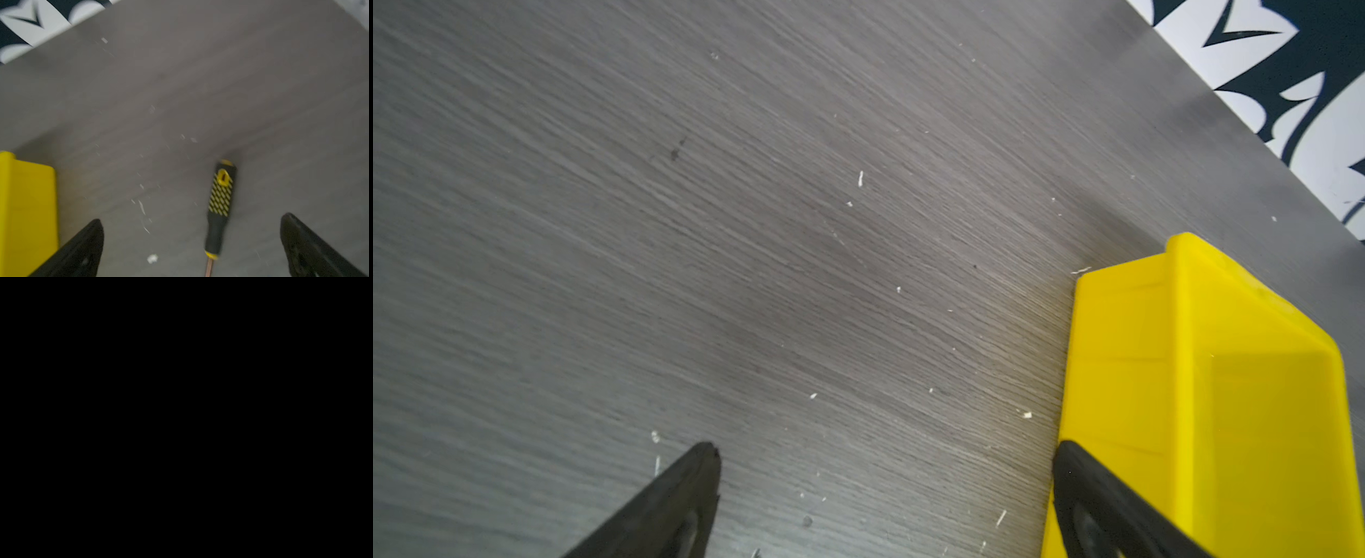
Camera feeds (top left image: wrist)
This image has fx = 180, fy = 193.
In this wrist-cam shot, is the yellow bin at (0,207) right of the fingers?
nope
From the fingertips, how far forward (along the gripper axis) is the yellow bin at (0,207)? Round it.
roughly 3 inches
